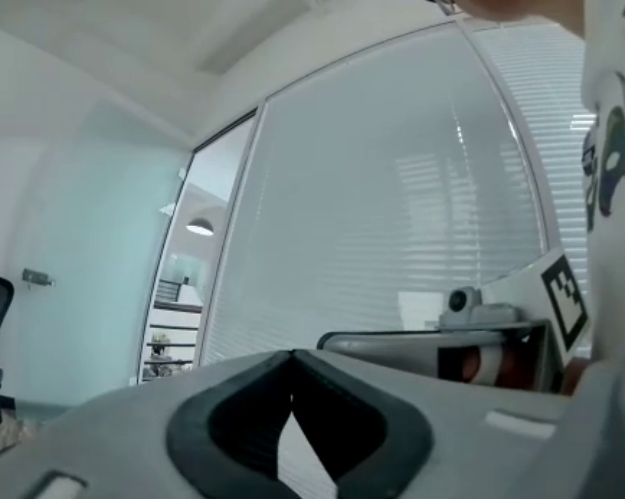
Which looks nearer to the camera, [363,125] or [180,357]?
[363,125]

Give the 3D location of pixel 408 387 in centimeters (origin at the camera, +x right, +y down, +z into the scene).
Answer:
(3.7, 5.2, 7.3)

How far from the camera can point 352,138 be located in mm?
753

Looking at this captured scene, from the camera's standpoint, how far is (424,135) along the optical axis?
0.60 m

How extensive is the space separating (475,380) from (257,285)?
30.31 inches

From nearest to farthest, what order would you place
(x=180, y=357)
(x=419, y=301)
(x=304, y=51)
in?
(x=419, y=301) < (x=304, y=51) < (x=180, y=357)

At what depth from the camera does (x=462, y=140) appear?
0.53m

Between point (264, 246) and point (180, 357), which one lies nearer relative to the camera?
point (264, 246)

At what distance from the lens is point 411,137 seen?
2.054 ft

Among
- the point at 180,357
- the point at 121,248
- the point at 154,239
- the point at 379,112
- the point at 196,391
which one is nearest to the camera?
the point at 196,391

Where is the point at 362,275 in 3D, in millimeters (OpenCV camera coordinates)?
(138, 72, 602)

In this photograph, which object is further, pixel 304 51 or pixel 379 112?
pixel 304 51

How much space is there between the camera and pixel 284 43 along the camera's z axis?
1.38 m

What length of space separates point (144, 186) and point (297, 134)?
4.469ft

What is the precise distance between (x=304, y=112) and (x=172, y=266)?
1769 mm

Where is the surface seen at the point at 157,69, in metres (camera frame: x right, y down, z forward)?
(-1.451, -1.751, 1.415)

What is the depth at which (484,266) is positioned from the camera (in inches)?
17.47

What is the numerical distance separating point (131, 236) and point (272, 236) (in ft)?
4.33

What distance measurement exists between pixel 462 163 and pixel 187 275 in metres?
2.25

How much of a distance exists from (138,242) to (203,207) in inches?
32.67

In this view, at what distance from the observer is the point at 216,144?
1633mm

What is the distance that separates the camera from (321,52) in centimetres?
101.9

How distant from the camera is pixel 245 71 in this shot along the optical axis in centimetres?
163.5
